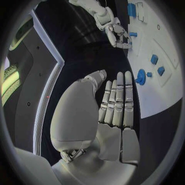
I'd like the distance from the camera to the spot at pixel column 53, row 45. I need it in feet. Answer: around 3.9 feet
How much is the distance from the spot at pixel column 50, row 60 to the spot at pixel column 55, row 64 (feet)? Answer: around 0.7 feet
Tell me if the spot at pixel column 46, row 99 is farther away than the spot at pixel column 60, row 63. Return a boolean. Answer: false
